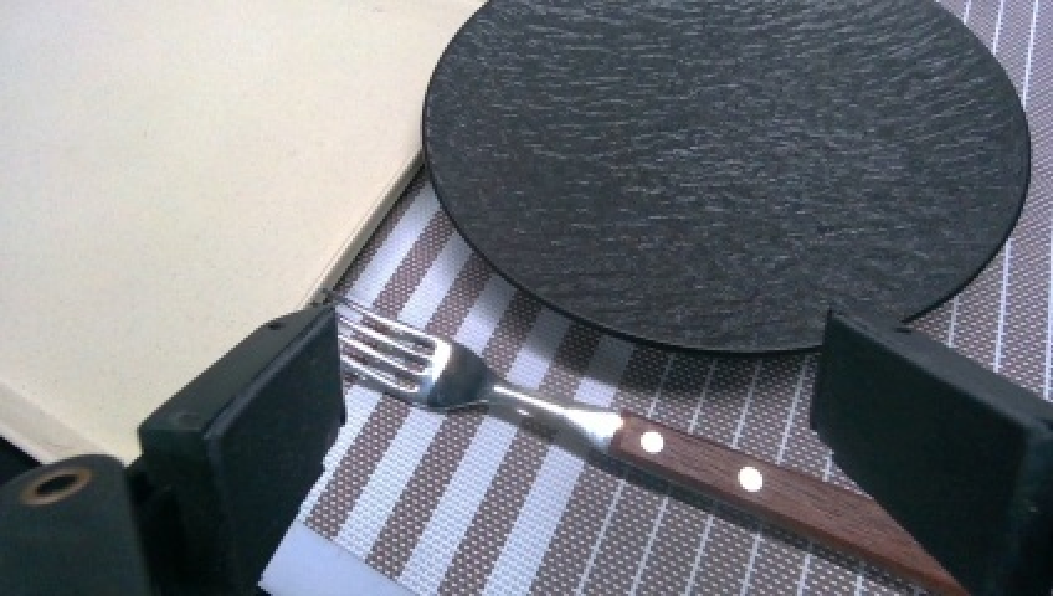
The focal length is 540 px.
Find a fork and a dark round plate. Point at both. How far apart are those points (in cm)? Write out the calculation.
Fork: at (450, 373), depth ≈ 17.6 cm
Dark round plate: at (726, 162), depth ≈ 19.9 cm
Difference across the image ≈ 12.4 cm
Depth difference = 19.9 − 17.6 = 2.3 cm
Distance = √(difference across the image² + depth difference²) = √(12.4² + 2.3²) = 12.6 cm
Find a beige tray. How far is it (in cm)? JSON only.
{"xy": [187, 187], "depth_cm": 23.1}
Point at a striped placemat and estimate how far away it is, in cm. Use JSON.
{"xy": [497, 522], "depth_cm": 15.6}
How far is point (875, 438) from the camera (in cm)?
8.0
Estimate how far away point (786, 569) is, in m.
0.144
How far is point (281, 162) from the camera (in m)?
0.233
